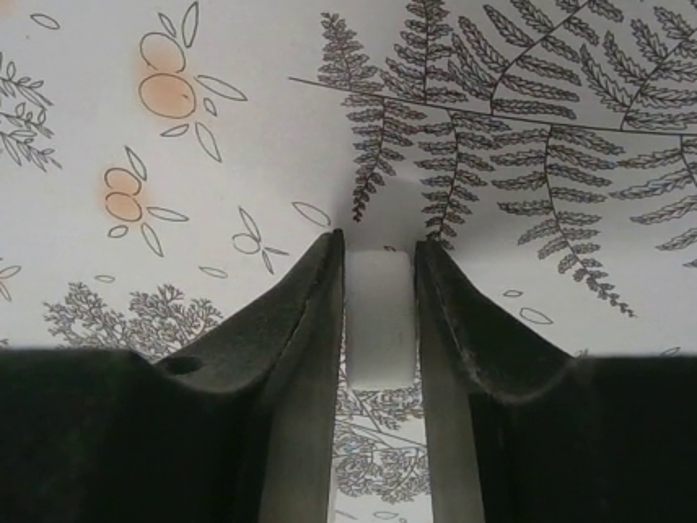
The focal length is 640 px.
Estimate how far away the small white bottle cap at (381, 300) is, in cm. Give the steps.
Real size ≈ 3.2 cm
Edge pixels: (381, 250), (381, 390)
Size in pixels = 390 - 250 = 140 px
Distance = focal length * real size / size in pixels = 640 * 3.2 / 140 = 14.6 cm
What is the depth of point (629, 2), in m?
0.111
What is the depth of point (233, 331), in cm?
8.8
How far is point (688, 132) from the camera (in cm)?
12.2
